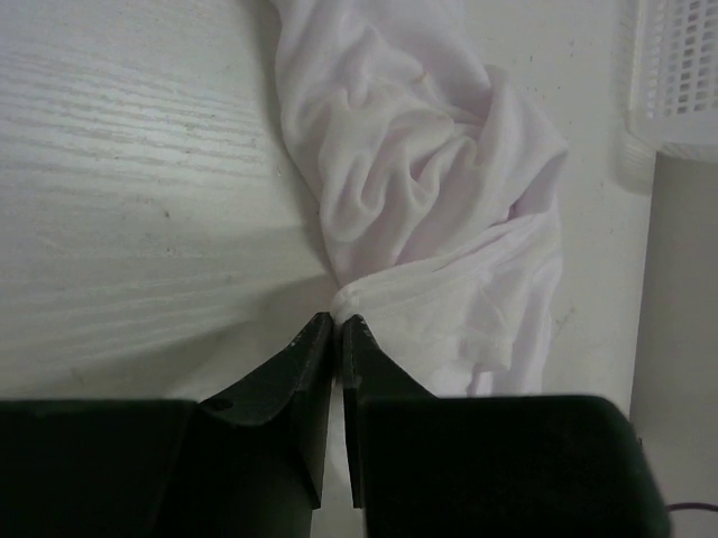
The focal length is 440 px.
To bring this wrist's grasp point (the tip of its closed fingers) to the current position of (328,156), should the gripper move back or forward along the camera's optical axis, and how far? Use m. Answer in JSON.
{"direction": "forward", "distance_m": 0.022}

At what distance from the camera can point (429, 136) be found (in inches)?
8.03

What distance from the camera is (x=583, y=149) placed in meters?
0.38

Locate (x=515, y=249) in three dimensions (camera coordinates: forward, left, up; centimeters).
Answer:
(26.6, -10.1, 1.6)

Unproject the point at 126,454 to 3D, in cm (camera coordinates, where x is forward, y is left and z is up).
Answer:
(3.2, 1.6, -1.3)

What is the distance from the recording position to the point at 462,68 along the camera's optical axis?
214mm

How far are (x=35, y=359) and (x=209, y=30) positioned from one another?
0.11 metres

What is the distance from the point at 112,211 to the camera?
4.71 inches

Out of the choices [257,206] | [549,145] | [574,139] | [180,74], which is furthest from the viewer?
[574,139]

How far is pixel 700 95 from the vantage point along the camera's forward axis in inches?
16.03

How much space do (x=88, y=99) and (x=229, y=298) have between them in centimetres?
7.0

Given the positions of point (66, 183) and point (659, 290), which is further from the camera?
point (659, 290)

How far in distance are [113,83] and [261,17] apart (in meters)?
0.06

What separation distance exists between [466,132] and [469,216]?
1.76 inches

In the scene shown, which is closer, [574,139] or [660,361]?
[574,139]

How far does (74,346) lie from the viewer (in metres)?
0.12

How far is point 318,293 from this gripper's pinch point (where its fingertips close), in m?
0.03

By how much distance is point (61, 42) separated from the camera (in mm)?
107

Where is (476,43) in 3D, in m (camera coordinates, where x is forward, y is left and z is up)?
(0.239, -0.069, 0.128)

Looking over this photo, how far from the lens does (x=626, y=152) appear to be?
0.48 meters

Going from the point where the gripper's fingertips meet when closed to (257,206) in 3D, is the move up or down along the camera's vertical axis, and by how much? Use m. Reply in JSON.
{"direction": "up", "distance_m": 0.040}

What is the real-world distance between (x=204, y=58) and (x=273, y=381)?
0.10 m

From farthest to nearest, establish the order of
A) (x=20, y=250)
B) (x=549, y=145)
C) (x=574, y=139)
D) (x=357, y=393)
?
1. (x=574, y=139)
2. (x=549, y=145)
3. (x=20, y=250)
4. (x=357, y=393)

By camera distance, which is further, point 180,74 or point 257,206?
point 257,206

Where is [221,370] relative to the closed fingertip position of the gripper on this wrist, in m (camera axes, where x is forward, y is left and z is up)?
(0.000, 0.040, -0.016)

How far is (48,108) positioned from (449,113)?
0.17 metres

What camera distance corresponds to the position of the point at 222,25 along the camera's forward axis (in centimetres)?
13.6
